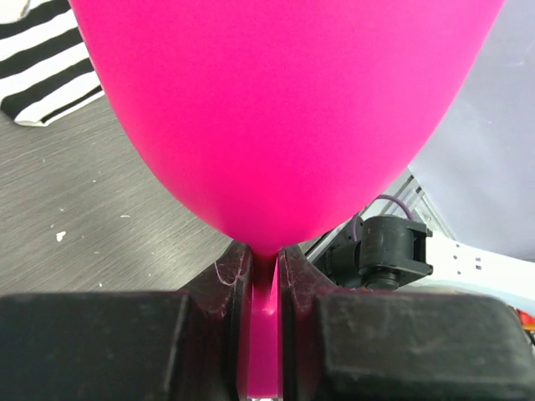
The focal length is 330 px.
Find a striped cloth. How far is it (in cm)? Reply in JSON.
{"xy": [48, 79], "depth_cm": 35.5}
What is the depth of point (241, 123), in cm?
6.5
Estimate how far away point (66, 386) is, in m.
0.029
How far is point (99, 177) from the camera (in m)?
0.363
